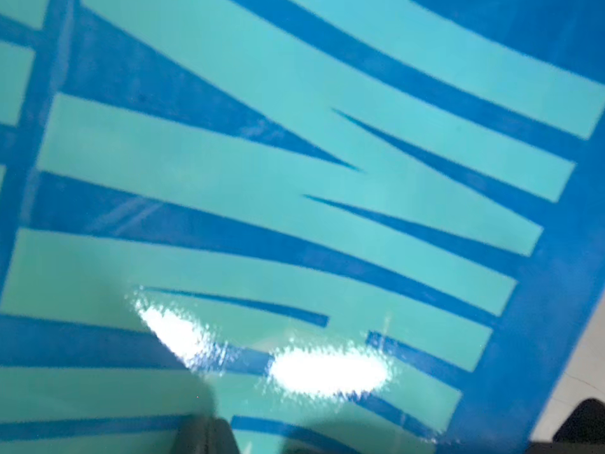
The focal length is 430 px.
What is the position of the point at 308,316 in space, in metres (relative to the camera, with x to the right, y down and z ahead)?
(0.000, 0.019, 0.101)

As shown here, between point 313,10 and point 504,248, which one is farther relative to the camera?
point 504,248

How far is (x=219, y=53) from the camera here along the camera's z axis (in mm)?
66

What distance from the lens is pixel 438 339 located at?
126 millimetres

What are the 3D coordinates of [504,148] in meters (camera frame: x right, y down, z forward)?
(0.044, -0.017, 0.110)

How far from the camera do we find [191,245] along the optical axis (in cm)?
7.6

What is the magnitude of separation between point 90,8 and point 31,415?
6.5 cm

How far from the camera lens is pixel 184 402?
0.290 ft

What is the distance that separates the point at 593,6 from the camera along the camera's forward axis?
0.106 m

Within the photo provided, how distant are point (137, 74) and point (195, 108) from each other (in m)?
0.011

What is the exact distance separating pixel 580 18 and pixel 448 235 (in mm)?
52

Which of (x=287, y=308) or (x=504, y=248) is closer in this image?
(x=287, y=308)

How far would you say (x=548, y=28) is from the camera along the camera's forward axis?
0.103 metres

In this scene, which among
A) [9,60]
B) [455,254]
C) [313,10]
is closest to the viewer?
[9,60]

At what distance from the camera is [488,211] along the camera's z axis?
11.6 cm

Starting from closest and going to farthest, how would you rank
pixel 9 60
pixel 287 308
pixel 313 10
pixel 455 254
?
pixel 9 60
pixel 313 10
pixel 287 308
pixel 455 254

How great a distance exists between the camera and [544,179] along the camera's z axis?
12.0cm

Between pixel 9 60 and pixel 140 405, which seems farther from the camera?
pixel 140 405

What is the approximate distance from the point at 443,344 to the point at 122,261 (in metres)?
0.091

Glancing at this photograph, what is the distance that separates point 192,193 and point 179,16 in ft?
0.090

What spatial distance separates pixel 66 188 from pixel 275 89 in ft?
0.128

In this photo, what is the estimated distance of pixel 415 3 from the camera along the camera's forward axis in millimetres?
85

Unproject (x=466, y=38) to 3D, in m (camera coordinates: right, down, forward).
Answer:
(0.032, -0.036, 0.094)
